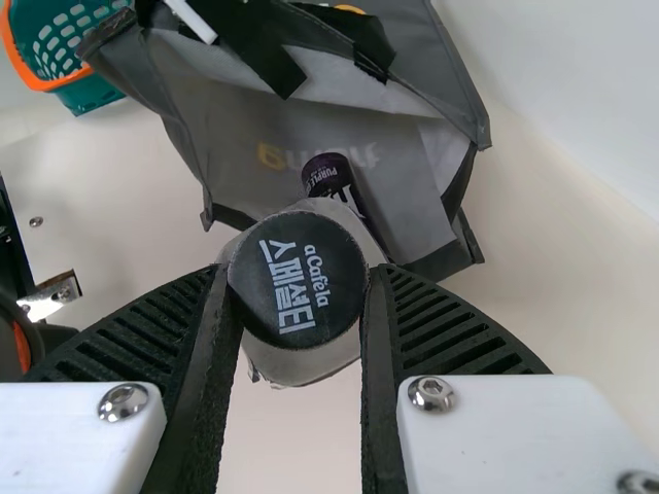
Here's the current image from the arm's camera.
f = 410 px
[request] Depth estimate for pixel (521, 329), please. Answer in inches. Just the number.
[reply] 15.2
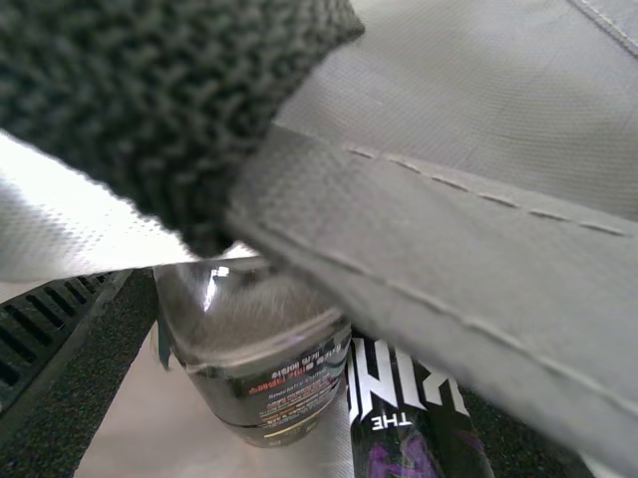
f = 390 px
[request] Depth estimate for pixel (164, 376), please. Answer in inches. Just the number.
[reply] 10.2
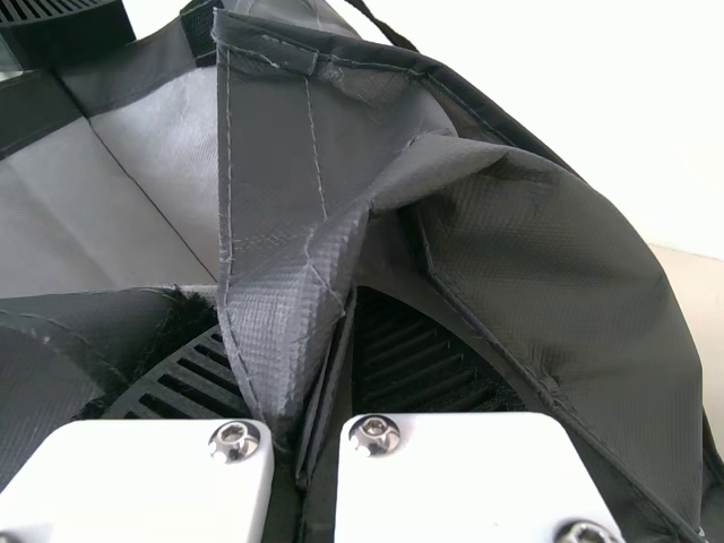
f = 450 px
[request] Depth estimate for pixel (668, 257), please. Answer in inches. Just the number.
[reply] 16.6
